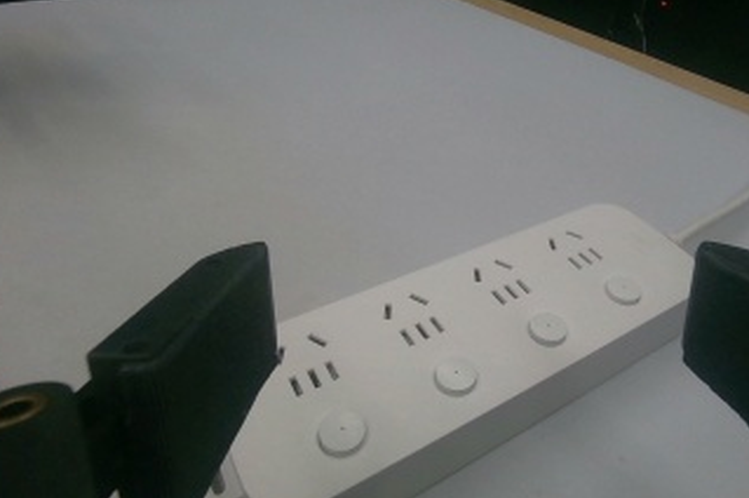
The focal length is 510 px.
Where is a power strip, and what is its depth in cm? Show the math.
Location: (430, 365)
Edges: (426, 268), (494, 448)
Size in pixels = √((494 - 426)² + (448 - 268)²) = 192 px
Physical size ≈ 7.3 cm
Distance = focal length · physical size / size in pixels = 510 · 7.3 / 192 = 19.4 cm
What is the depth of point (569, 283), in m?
0.212
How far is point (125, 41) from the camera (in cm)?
44.0
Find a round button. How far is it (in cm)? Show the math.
Location: (343, 426)
Edges: (318, 434), (365, 434)
Size in pixels = 365 - 318 = 47 px
Physical size ≈ 1.4 cm
Distance = focal length · physical size / size in pixels = 510 · 1.4 / 47 = 15.2 cm
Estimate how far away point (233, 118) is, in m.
0.353
